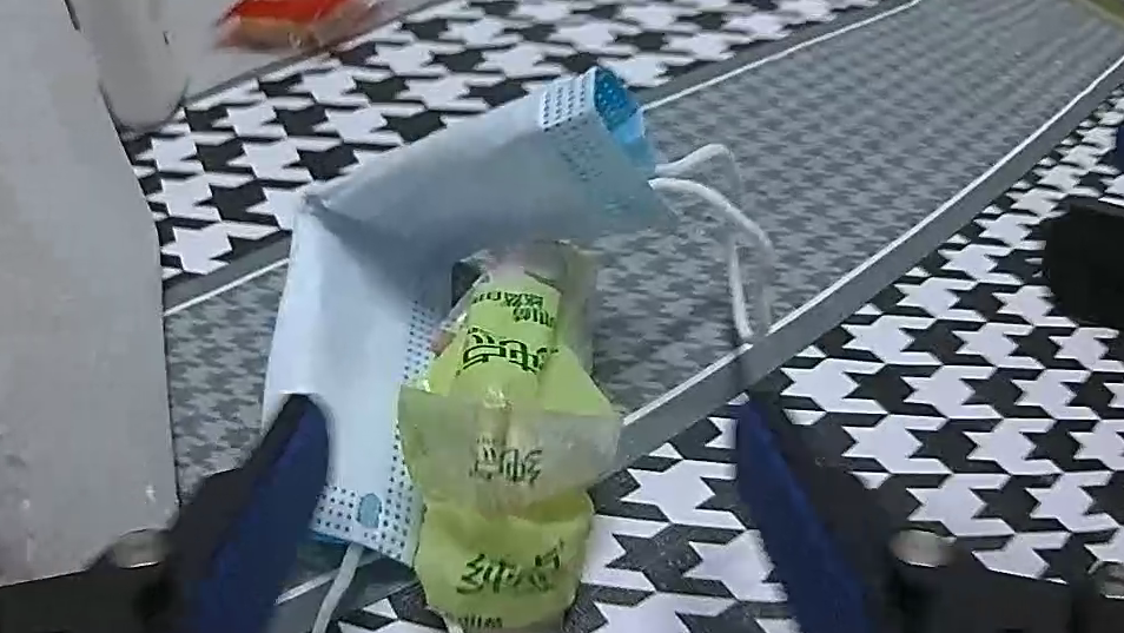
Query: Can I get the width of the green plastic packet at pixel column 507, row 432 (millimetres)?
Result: around 39 mm
